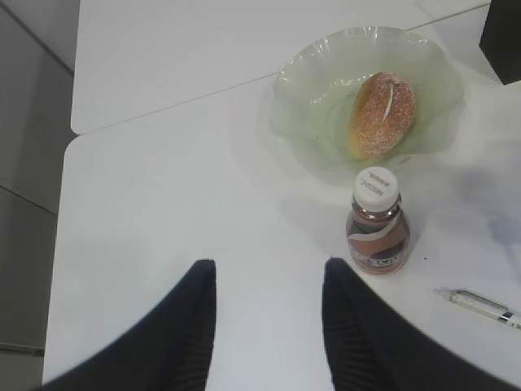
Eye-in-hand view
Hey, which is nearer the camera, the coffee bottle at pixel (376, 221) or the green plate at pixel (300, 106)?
coffee bottle
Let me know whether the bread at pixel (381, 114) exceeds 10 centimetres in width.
No.
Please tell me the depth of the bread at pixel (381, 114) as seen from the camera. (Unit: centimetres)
44.0
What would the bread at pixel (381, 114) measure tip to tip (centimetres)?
10.1
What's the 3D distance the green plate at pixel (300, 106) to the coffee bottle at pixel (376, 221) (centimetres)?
25.0
